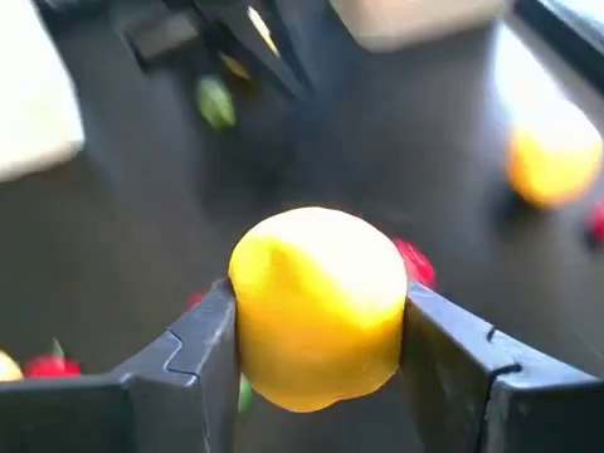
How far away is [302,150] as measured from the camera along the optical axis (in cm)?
36.1

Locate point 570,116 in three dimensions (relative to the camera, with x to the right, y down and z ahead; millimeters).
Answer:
(198, -81, 305)

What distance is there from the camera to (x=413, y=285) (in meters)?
0.10

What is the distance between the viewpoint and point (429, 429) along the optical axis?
8.2 cm

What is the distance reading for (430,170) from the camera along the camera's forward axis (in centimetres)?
34.5

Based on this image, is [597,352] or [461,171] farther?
[461,171]

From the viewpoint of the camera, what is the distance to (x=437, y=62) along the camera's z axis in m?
0.41

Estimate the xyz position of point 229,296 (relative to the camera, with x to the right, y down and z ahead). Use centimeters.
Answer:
(-1.6, 1.6, 9.1)

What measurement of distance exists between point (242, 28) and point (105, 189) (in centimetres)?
18.2

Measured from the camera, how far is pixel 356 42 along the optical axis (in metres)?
0.43

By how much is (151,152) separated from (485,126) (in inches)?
11.82

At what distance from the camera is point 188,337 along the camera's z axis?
0.07m

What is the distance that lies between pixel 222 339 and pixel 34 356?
0.28 meters

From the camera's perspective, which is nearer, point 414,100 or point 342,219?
point 342,219

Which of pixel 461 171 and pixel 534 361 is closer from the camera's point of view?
pixel 534 361

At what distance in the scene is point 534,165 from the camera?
294 millimetres

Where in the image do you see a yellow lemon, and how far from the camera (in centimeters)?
[317, 324], 8.6 centimeters

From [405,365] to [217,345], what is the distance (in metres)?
0.05
